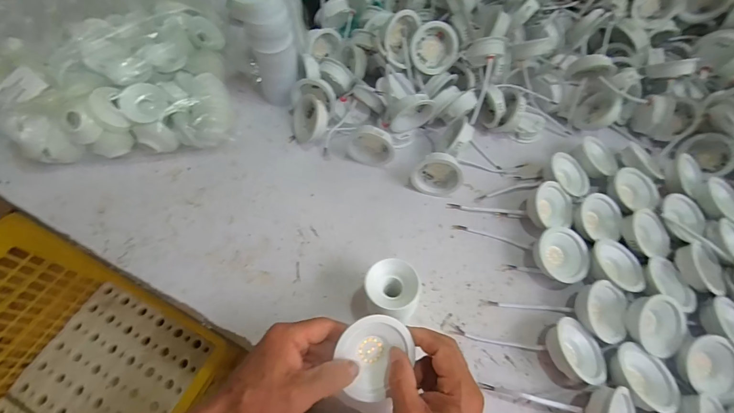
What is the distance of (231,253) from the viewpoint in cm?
45.0

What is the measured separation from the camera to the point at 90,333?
1.025 m

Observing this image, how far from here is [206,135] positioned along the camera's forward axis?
49.3 centimetres

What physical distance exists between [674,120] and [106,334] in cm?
149.3

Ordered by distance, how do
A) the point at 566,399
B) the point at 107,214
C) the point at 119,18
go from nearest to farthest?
the point at 566,399 < the point at 107,214 < the point at 119,18

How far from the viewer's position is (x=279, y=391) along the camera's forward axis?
0.250 metres

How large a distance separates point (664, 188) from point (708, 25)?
34.3 centimetres

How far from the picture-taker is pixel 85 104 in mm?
440

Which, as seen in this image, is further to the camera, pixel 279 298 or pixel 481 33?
pixel 481 33

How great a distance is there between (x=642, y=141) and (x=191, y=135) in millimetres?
730

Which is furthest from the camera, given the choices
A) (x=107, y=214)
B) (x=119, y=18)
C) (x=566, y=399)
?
(x=119, y=18)

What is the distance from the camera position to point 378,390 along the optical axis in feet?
0.968

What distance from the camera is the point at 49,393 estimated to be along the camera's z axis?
94.7 centimetres

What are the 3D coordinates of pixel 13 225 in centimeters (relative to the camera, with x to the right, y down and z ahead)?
(-82.9, 4.5, 79.3)

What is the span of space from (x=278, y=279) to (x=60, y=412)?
1.002m

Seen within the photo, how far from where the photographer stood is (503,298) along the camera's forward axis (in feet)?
1.436

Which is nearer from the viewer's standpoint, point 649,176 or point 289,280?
point 289,280

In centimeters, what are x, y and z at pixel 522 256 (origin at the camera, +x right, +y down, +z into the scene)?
(21.4, 7.0, 46.8)

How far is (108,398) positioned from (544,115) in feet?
4.301

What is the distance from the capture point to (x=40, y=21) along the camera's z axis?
0.446m

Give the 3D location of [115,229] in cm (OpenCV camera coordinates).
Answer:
(-34.1, 3.1, 46.0)

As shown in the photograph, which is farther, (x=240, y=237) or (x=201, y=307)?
(x=240, y=237)
